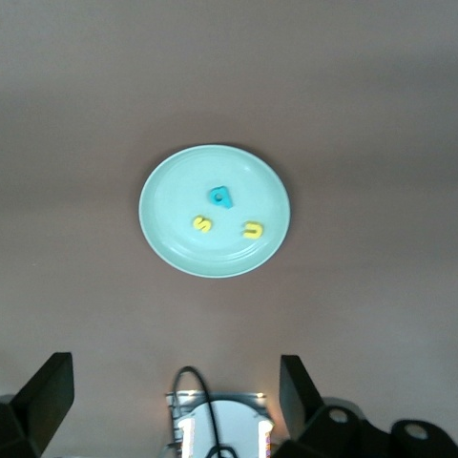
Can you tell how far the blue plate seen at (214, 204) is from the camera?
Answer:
Around 19.6in.
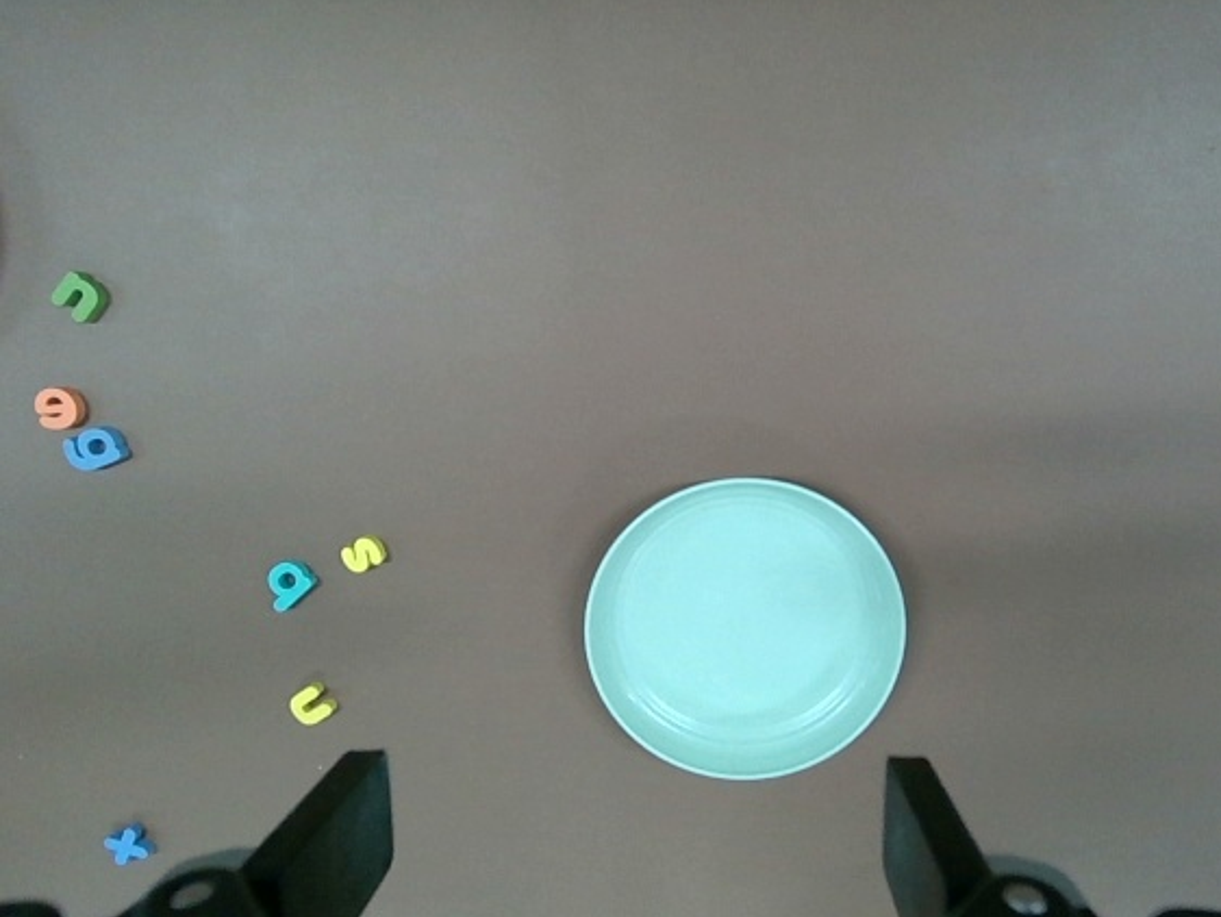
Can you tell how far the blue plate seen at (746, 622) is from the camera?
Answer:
Around 21.2in.
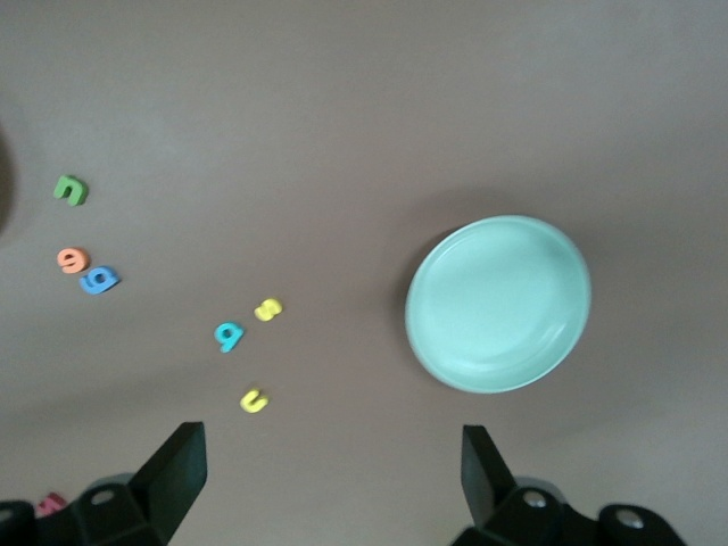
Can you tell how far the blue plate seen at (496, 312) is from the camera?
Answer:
Around 19.4in.
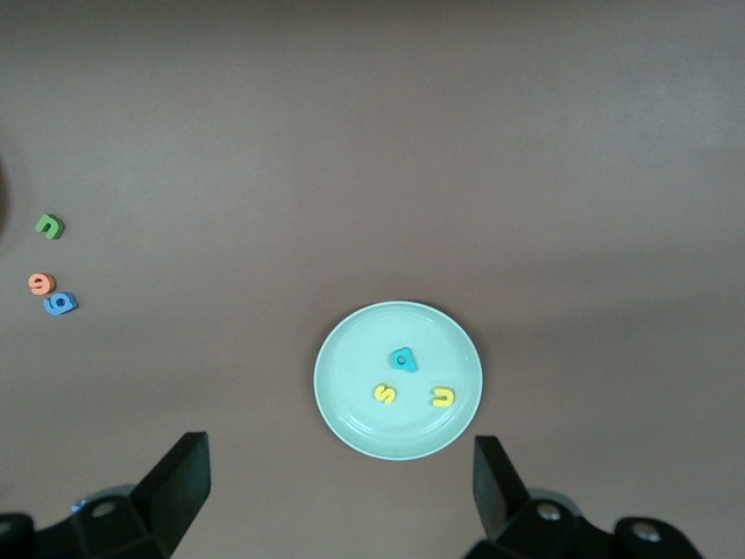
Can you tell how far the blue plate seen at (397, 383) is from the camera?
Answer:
Around 21.7in.
